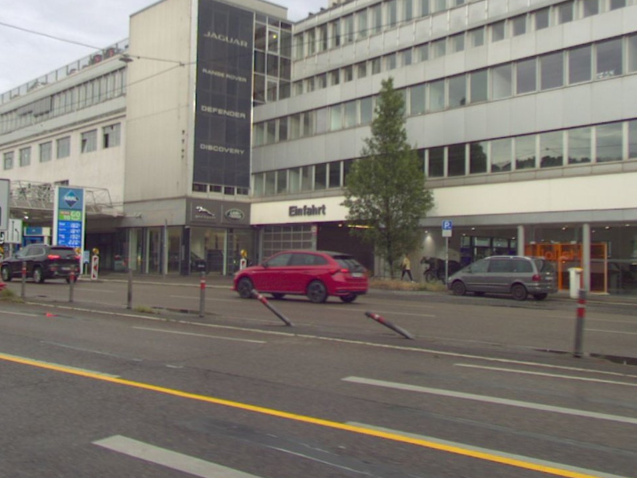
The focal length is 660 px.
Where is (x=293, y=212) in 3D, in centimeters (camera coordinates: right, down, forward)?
(-174, -166, 4350)

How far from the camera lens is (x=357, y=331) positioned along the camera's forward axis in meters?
12.6

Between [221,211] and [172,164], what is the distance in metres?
4.57

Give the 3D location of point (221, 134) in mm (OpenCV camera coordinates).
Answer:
(-6765, -7100, 45470)

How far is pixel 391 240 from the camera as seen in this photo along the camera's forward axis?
110 ft

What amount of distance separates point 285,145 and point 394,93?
11.9 m

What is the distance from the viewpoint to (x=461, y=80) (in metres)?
35.9

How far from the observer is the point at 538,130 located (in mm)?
31575

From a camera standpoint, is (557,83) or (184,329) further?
(557,83)

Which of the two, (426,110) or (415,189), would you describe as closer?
(415,189)

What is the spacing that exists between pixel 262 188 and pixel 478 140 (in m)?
18.5

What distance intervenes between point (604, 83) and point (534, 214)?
6098 mm

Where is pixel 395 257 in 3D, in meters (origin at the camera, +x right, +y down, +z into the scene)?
(3.71, 0.87, 33.59)

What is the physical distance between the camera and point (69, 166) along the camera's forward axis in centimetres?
5539

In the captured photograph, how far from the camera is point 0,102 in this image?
66864 mm

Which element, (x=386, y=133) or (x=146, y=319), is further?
(x=386, y=133)

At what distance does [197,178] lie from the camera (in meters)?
43.8

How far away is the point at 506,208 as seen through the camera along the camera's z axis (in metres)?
32.6

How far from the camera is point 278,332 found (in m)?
11.5

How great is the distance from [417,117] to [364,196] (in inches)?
260

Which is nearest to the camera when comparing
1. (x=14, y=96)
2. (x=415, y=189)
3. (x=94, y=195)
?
(x=415, y=189)

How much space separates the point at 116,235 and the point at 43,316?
43.6 meters

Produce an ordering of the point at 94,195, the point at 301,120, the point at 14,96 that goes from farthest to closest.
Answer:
the point at 14,96 → the point at 94,195 → the point at 301,120
